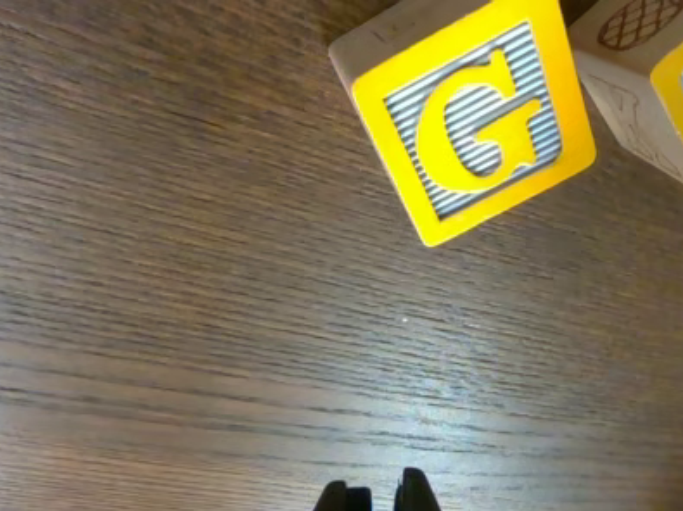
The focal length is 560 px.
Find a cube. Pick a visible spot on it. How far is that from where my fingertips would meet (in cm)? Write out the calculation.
Where the fingertips would meet: at (355, 509), depth: about 9.5 cm
Cube: at (453, 66), depth: about 7.8 cm
Forward = object depth - fingertip depth = 7.8 - 9.5 = -1.7 cm
Right of the fingertips: about 1.4 cm
Down from the fingertips: about -6.8 cm
Total distance = sqrt(forward^2 + right^2 + down^2) = sqrt((-1.7)^2 + 1.4^2 + (-6.8)^2) = 7.1 cm
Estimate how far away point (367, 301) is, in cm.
13.4
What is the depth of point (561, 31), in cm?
7.7
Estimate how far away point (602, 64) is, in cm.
9.4
